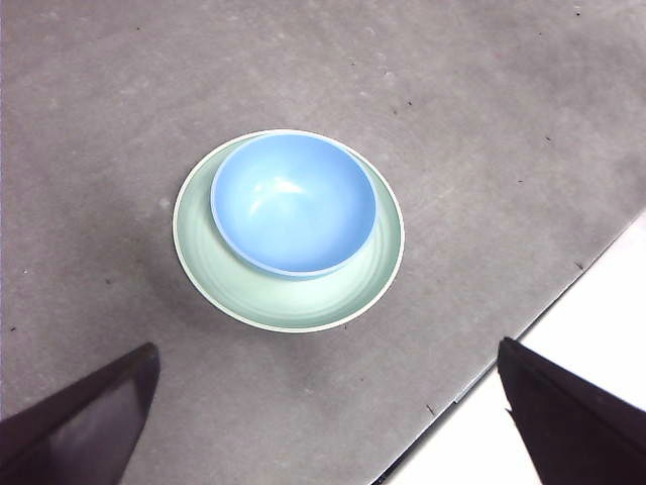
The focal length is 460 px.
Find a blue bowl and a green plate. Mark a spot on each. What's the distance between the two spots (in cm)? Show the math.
Blue bowl: at (295, 199), depth ≈ 43.1 cm
Green plate: at (263, 300), depth ≈ 37.6 cm
Gap across the image ≈ 9.1 cm
Depth gap = 43.1 - 37.6 = 5.5 cm
Distance = √(gap across the image² + depth gap²) = √(9.1² + 5.5²) = 10.6 cm
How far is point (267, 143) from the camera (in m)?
0.410
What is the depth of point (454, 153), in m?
0.495
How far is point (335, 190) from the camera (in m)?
0.430
